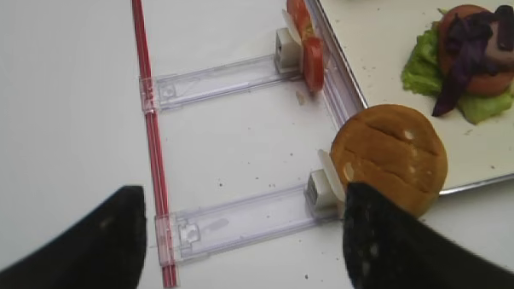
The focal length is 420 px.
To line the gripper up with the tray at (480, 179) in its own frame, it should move 188 mm to the right and 96 mm down.
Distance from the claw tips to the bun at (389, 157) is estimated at 199 mm.
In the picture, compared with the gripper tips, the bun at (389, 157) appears higher.
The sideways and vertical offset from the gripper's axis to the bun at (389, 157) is 103 mm to the right and 63 mm down.
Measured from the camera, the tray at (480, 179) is 330 mm away.
